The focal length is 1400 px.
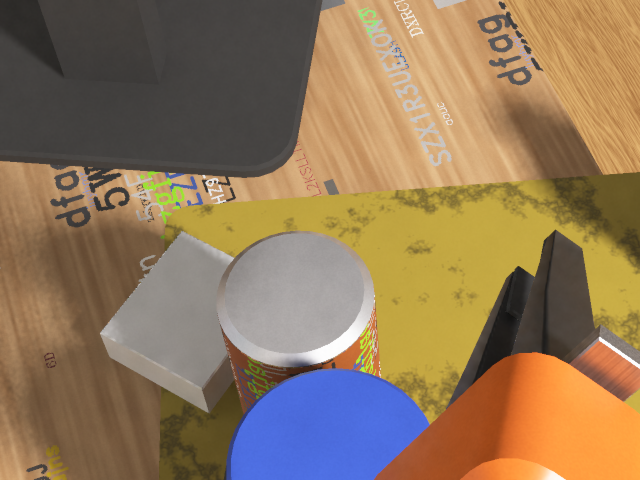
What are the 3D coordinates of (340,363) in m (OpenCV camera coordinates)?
(0.008, 0.050, 0.573)

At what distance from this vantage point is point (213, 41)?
0.807 metres

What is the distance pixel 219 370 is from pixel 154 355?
33 millimetres

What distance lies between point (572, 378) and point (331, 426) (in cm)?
20.0

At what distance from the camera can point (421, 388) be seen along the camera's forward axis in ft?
2.252

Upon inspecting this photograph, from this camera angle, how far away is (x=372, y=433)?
1.705ft

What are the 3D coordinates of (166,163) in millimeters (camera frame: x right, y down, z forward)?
(-83, -42, 762)

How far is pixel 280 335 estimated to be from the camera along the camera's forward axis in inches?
22.37

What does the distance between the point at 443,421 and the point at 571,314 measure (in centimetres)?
5.9

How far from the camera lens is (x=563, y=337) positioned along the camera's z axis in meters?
0.369

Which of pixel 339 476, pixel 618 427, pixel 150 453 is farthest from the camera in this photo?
pixel 150 453

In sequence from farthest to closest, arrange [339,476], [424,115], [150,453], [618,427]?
1. [424,115]
2. [150,453]
3. [339,476]
4. [618,427]

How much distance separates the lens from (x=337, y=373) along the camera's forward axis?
0.534 metres

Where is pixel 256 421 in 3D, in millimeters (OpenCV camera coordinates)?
(-24, 68, 526)

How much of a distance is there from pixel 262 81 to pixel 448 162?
116 millimetres

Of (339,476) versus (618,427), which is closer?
(618,427)

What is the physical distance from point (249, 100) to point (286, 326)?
24.0 cm

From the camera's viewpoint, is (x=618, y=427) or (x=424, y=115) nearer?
(x=618, y=427)

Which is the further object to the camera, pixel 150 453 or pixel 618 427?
pixel 150 453

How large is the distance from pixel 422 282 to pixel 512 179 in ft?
0.264

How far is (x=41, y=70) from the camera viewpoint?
2.638 feet

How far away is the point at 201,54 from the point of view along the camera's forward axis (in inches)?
31.57

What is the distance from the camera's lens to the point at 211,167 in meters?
0.759
